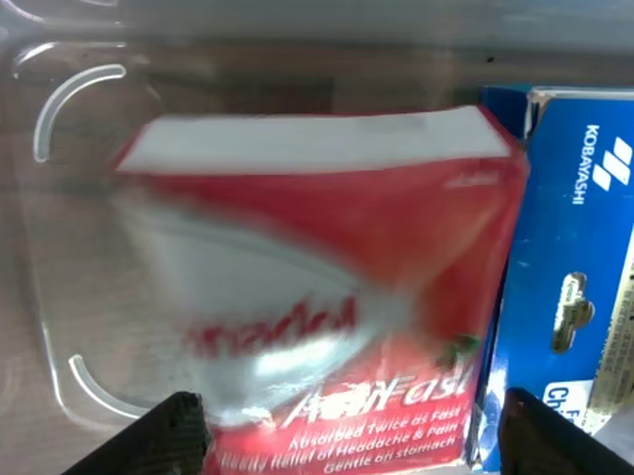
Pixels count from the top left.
Prompt: Please tell me the depth of pixel column 108, row 346 as seen from the camera. Answer in millimetres. Return JSON.
Response: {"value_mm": 137}

Prompt: Roughly how far is pixel column 41, row 51 from pixel column 512, row 404 in the actual scene in millimetres? Return JSON.
Response: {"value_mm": 128}

Prompt: Of pixel column 60, row 287 and pixel column 193, row 437, which is a longer way from the camera? Return JSON.
Response: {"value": "pixel column 60, row 287"}

Prompt: is the camera less than 40 mm away from pixel column 512, row 404
Return JSON.
Response: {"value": false}

Prompt: Find the distance between pixel column 112, row 230 and the camera. Answer in millimetres. Return JSON.
Response: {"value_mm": 127}

Prompt: What's the distance from my viewpoint to pixel column 334, row 99 in millimetres? Return JSON.
Response: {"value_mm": 122}

